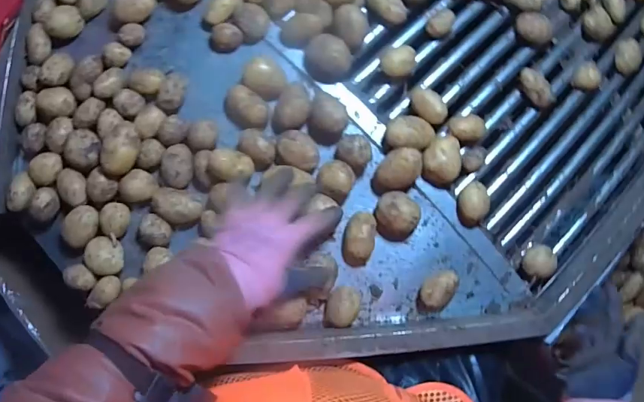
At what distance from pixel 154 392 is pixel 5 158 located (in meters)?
0.41

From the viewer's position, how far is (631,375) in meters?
0.39

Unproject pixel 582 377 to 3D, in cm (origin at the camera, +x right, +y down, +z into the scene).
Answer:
(28.7, 18.0, 41.6)

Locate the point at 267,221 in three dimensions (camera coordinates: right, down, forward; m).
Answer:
(-0.056, 0.021, 0.471)

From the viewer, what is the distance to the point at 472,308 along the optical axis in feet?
1.84

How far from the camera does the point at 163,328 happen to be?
347mm

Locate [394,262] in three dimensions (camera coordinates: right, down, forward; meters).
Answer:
(0.088, 0.073, 0.555)

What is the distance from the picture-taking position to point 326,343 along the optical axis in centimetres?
50.1

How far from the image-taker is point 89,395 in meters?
0.28

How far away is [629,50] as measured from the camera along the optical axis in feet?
1.80

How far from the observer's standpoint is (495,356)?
0.87m

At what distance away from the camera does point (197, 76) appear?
562 mm

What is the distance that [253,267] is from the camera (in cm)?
43.5
